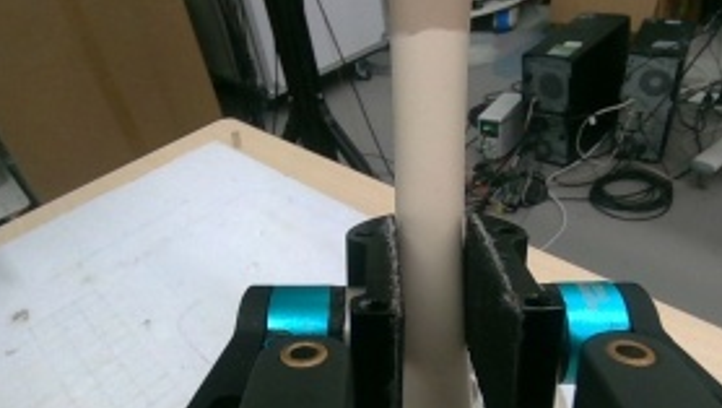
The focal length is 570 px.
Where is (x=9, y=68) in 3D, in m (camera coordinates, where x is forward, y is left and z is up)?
(1.810, 1.101, 0.421)

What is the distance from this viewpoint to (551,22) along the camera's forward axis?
2.79 meters

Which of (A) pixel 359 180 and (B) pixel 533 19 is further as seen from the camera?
(B) pixel 533 19

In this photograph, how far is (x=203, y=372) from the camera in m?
0.47

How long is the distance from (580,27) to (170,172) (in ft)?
4.88

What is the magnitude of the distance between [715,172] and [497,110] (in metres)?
0.67

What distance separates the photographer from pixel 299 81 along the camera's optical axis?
5.435 ft

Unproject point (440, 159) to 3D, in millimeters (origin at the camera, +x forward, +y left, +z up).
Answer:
(100, -14, 8)

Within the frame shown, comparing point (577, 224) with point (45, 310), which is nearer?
point (45, 310)

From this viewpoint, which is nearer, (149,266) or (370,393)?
(370,393)

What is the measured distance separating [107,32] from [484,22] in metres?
1.91

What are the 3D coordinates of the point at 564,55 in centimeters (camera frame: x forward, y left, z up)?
(164.1, -58.7, 42.5)

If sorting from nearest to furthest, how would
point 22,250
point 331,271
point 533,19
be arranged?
point 331,271
point 22,250
point 533,19

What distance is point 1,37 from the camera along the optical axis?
5.802 ft

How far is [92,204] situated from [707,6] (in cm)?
248.7

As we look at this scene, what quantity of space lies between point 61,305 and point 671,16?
249.3cm

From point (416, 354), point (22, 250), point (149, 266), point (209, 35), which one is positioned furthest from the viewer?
point (209, 35)

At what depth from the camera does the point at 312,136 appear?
1722 mm

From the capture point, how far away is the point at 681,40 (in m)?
1.64

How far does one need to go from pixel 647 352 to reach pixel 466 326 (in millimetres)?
46

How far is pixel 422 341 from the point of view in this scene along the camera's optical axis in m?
0.11

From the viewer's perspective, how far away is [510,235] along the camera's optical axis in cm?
10.0

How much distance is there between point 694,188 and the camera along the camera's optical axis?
157.9 cm
